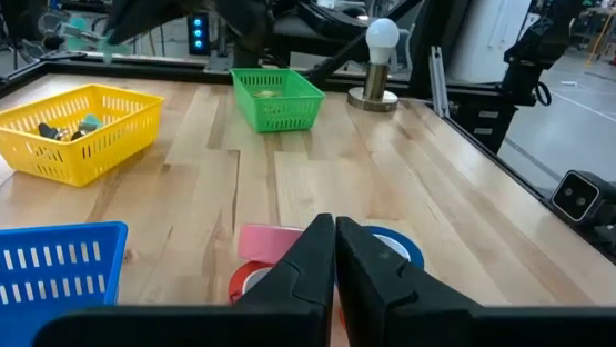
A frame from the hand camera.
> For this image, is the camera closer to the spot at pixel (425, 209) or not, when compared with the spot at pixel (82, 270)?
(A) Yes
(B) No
(B) No
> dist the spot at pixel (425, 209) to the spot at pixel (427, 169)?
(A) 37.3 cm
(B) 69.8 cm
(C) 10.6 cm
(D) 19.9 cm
(C) 10.6 cm
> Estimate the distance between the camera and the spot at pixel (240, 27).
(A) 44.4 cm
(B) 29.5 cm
(B) 29.5 cm
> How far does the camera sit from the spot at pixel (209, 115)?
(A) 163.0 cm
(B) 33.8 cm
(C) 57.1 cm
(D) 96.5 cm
(C) 57.1 cm
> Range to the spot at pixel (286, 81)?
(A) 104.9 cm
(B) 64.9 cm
(B) 64.9 cm
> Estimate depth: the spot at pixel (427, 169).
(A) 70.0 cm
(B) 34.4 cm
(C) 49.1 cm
(C) 49.1 cm
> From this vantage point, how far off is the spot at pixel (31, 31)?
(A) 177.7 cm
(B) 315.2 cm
(B) 315.2 cm
